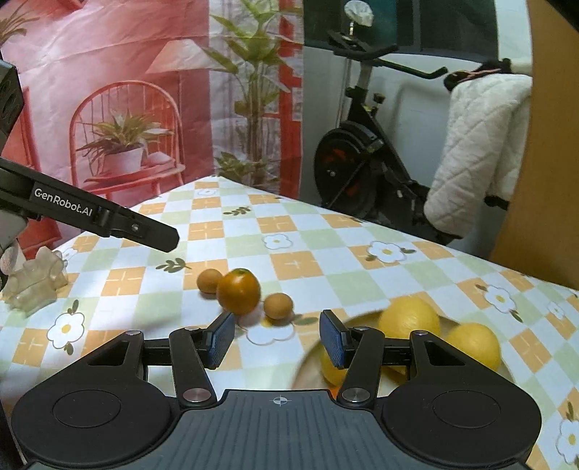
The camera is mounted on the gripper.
How far does the camera sit from the spot at (177, 423)? Tell me briefly.
Somewhere near 4.7cm.

Give the depth of the spot at (351, 84) relative to the camera. Tell me briefly.
About 131.9cm from the camera.

I'm trying to tell which is farther from the camera, the spot at (228, 283) or the spot at (315, 151). Answer in a sentence.
The spot at (315, 151) is farther.

I want to know how far the spot at (198, 214) is from the camera. Tell me briefly.
44.8cm or so.

In terms of distance to the camera, which is greater: the spot at (143, 174) or the spot at (279, 337)? Tell me briefly.
Probably the spot at (143, 174).

